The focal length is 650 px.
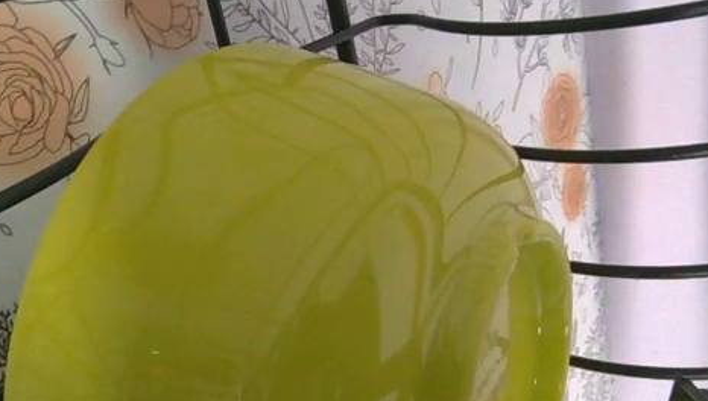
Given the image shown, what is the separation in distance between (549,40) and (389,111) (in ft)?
0.708

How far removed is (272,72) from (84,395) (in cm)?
5.0

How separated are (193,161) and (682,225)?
0.305 m

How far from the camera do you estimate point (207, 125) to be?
0.085 metres

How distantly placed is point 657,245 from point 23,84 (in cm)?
31.1

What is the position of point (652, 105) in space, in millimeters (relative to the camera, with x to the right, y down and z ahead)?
(138, -44, 306)

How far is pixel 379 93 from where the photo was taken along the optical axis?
9.4 centimetres

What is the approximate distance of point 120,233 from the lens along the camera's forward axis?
0.077 m

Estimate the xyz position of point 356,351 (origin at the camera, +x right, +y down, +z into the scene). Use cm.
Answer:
(0.0, 1.7, 7.5)

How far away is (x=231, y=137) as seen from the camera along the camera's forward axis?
0.084 meters

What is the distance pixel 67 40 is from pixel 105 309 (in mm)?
75

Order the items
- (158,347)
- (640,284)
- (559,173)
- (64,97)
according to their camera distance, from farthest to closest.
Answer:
(640,284), (559,173), (64,97), (158,347)

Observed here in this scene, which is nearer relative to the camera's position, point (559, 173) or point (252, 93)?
point (252, 93)

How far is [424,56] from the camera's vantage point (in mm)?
219

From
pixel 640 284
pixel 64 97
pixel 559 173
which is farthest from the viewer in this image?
pixel 640 284

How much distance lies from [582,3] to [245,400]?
0.932 feet

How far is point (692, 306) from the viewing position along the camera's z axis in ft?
1.118

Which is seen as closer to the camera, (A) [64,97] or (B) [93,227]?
(B) [93,227]

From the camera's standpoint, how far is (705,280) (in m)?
0.330

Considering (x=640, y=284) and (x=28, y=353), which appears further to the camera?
(x=640, y=284)

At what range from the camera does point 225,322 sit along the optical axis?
2.90 inches

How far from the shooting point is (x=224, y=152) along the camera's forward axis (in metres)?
0.082

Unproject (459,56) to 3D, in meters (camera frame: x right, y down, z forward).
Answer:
(0.037, -0.051, 0.234)
